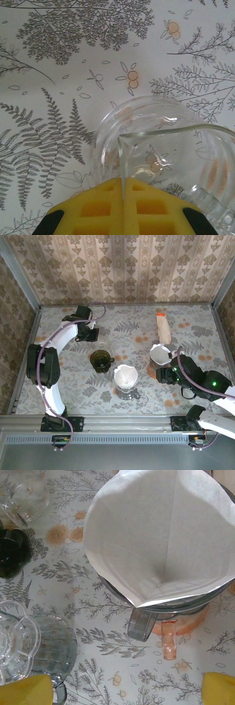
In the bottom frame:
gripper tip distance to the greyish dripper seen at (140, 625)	6.0 centimetres
